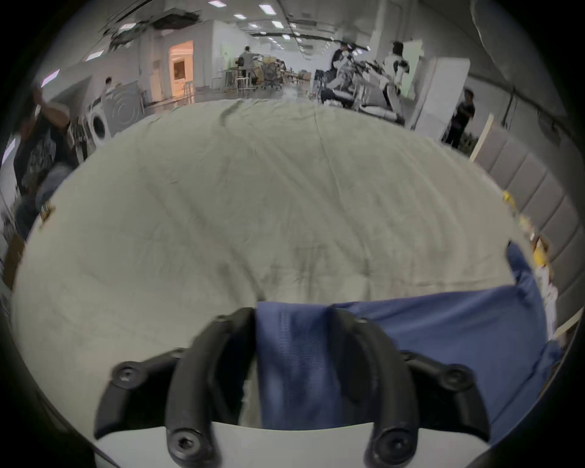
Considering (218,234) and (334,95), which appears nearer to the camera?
(218,234)

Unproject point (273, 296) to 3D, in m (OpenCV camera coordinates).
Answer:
(-0.013, 0.040, 0.108)

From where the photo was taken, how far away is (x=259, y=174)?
7.57 inches

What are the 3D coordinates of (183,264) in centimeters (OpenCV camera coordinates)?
(-8.5, 2.3, 11.6)

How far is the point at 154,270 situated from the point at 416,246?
242mm

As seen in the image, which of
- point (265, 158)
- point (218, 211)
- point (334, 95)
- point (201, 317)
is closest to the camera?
point (201, 317)

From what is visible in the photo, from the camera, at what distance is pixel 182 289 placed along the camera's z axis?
104mm

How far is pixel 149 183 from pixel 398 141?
0.556 metres

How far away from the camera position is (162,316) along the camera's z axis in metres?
0.090

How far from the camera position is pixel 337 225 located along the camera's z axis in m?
0.153

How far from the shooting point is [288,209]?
6.28 inches

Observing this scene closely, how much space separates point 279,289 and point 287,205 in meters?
0.082

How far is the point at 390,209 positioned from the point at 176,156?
12.33 inches

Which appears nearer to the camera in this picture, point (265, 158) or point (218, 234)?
point (218, 234)

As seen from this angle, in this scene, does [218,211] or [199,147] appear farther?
[199,147]

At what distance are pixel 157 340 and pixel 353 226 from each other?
18.4cm

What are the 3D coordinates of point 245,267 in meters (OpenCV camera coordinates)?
(-0.034, 0.024, 0.120)

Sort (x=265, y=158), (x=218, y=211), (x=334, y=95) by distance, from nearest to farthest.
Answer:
1. (x=218, y=211)
2. (x=265, y=158)
3. (x=334, y=95)

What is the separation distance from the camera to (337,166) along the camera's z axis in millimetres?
222

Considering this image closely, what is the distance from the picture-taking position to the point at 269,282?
0.115 m

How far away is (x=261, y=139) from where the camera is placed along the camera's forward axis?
26.1cm

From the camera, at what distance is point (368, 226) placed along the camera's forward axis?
6.15 inches

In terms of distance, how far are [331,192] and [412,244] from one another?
10.2cm
